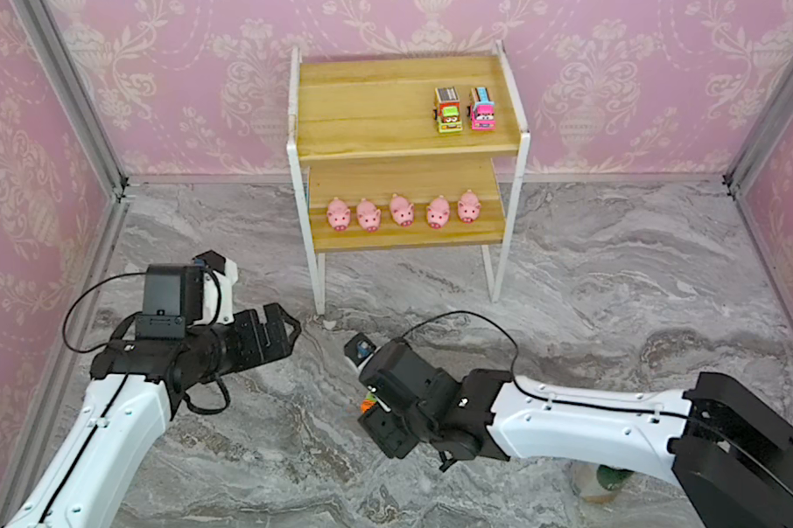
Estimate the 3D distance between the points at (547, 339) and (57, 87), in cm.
89.0
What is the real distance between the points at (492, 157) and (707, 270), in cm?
52.9
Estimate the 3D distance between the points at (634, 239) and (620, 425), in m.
0.692
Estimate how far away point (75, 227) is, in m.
1.156
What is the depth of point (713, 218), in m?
1.185
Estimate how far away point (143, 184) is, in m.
1.256
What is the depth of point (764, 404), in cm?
50.2
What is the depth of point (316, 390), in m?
0.966
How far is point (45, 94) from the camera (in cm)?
104.8
